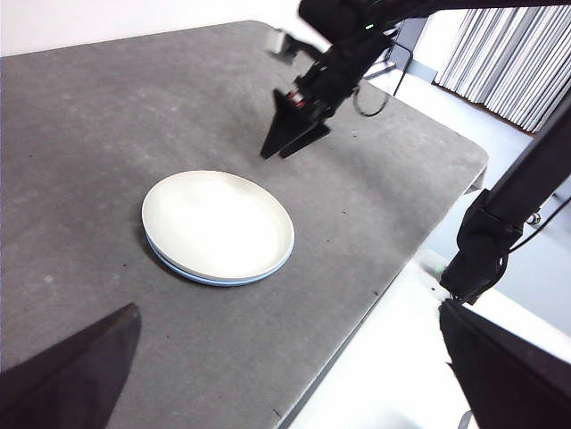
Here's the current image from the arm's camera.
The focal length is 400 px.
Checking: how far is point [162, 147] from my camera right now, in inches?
I'd say 26.7 inches.
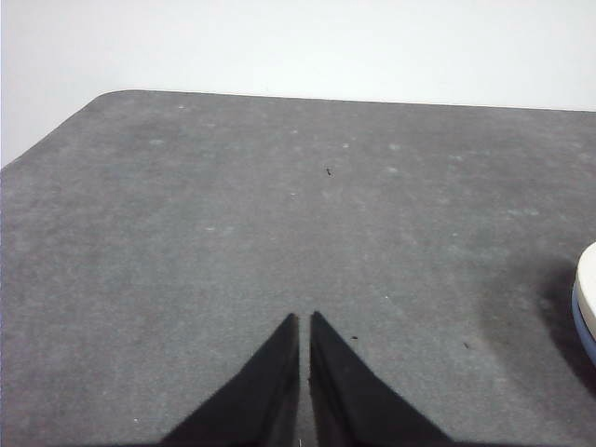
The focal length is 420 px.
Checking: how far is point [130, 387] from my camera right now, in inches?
I'd say 9.4 inches.
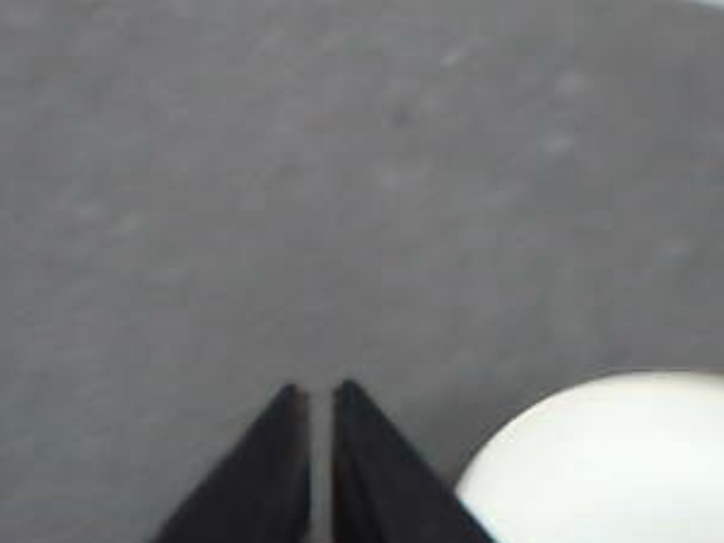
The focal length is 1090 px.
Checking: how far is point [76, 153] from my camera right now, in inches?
I'd say 15.9 inches.
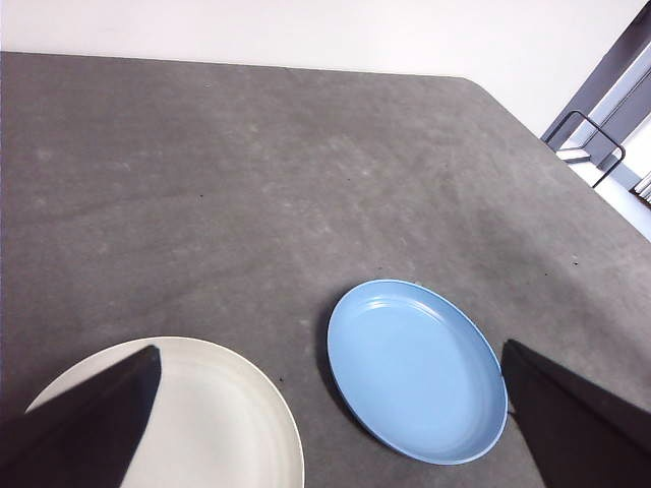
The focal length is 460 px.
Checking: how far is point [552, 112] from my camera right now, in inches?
I'd say 60.5 inches.
